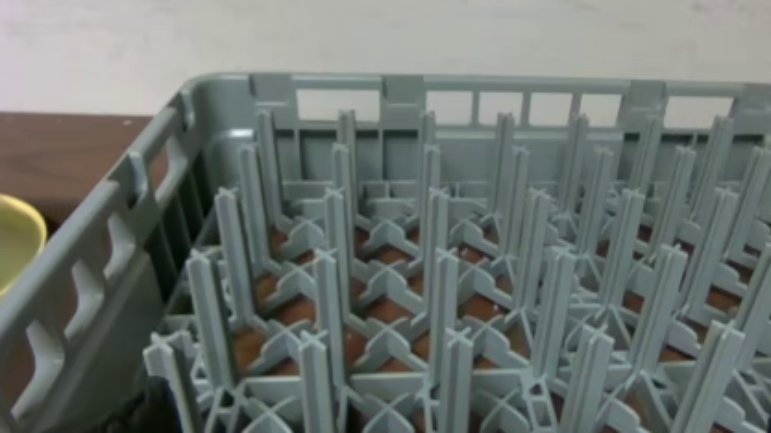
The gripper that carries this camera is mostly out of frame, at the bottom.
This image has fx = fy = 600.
How far ahead along the tool axis is the yellow plate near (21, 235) from the TCP? Round it.
Roughly 27 cm.
How far laterally do the gripper fingers have to travel to be aligned with the yellow plate? Round it.
29 cm to the left.
